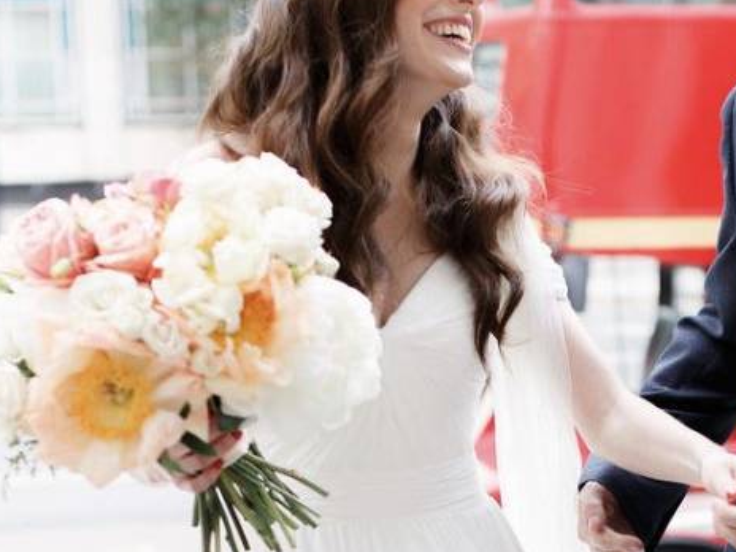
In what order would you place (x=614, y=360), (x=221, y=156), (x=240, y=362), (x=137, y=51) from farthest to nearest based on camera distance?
(x=137, y=51)
(x=614, y=360)
(x=221, y=156)
(x=240, y=362)

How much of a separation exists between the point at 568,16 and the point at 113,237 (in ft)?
11.5

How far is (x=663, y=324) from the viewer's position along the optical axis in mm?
4706

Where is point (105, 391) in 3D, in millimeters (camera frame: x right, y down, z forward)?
(-285, 126, 1685)

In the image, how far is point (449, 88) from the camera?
2330 mm

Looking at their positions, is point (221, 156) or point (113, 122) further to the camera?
point (113, 122)

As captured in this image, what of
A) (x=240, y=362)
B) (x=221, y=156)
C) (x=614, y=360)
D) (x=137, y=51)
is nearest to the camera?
(x=240, y=362)

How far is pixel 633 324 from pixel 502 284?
244cm

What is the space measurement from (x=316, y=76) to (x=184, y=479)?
2.59ft

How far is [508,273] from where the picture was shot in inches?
93.9

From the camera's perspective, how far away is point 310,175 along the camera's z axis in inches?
89.9

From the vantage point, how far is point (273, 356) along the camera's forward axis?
5.53 feet

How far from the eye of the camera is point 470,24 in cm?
232

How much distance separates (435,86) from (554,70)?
8.95 feet

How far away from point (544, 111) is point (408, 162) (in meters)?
2.59

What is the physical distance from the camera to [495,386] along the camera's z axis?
2.56m

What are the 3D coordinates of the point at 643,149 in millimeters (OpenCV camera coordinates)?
(904, -416, 4899)

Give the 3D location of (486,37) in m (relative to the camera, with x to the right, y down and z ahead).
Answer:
(0.44, -0.89, 5.58)

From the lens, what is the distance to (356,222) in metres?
2.32

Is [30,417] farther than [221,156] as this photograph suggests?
No

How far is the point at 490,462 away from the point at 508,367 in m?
2.07

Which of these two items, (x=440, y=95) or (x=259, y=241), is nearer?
(x=259, y=241)

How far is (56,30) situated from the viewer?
1934 cm
